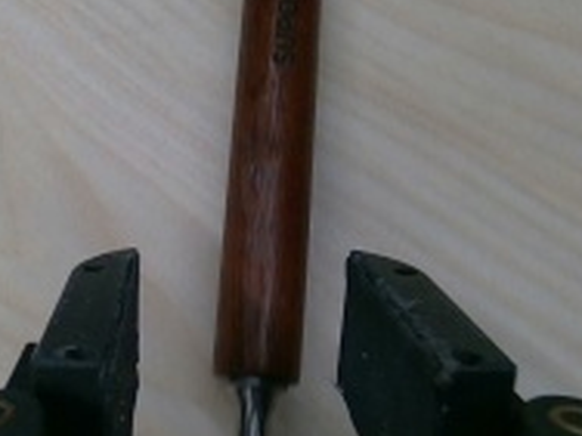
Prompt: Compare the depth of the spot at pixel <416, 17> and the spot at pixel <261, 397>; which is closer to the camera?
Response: The spot at pixel <261, 397>.

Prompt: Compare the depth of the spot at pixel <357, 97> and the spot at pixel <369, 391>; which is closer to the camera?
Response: The spot at pixel <369, 391>.

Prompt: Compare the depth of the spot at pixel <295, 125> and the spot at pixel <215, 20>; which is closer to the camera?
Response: The spot at pixel <295, 125>.

